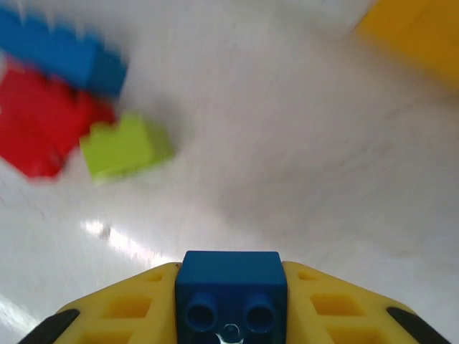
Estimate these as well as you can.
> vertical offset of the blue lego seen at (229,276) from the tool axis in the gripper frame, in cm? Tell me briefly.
Nudge it 1.3 cm up.
